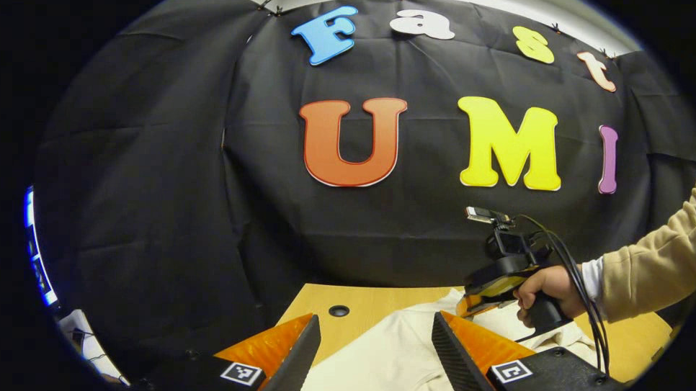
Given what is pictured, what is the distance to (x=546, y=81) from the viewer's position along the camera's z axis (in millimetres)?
473

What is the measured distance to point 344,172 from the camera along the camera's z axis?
25.09 inches

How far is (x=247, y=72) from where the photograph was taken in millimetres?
645

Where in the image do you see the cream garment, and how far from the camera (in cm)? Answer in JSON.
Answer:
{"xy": [367, 376], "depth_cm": 27.0}

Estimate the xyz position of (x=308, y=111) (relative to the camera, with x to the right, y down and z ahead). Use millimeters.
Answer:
(-128, -293, 658)

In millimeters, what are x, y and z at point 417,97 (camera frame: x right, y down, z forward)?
(185, -326, 587)

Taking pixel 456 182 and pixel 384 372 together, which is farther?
pixel 456 182

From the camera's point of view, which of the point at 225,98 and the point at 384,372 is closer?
the point at 384,372

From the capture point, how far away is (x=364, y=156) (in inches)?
24.66

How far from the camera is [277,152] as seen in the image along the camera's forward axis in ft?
2.154

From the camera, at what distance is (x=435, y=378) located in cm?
23.7

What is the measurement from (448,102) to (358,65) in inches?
12.20

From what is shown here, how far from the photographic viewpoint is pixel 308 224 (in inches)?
26.00

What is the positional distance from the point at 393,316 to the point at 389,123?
1.870 feet

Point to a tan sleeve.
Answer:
[655, 264]

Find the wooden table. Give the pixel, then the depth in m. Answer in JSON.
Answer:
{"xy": [367, 300], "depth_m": 0.568}

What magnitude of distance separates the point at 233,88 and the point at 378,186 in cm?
63.4

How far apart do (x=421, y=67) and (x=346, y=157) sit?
15.61 inches

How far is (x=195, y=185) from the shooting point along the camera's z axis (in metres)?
0.583

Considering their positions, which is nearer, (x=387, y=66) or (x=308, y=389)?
(x=308, y=389)
